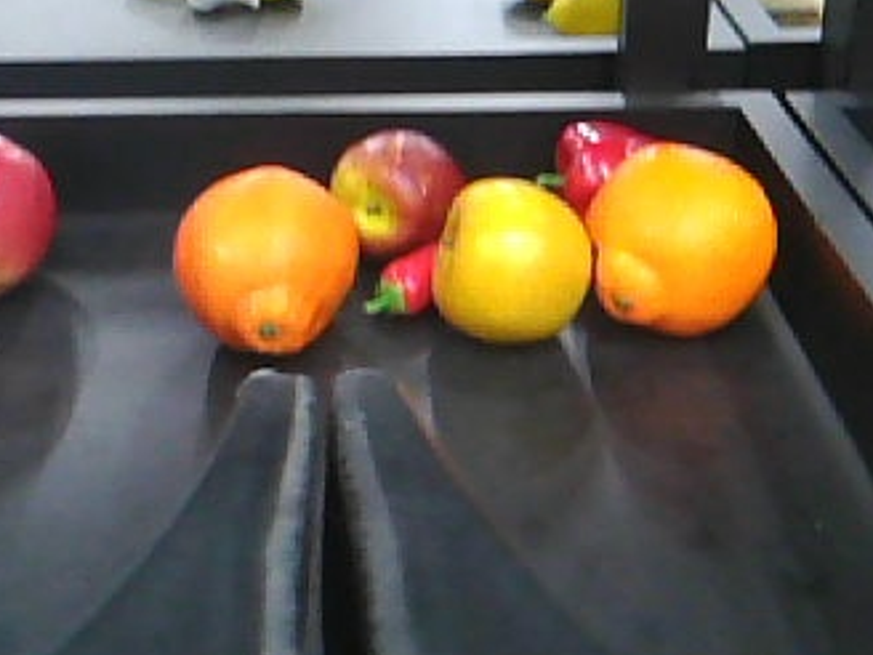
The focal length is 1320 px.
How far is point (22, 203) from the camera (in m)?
0.73
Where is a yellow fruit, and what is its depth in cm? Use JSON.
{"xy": [512, 283], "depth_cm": 64.8}
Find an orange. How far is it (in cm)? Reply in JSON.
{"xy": [267, 248], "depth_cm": 65.2}
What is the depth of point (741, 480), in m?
0.58
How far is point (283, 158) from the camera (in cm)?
83.0
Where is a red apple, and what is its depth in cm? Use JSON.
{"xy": [9, 243], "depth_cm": 71.9}
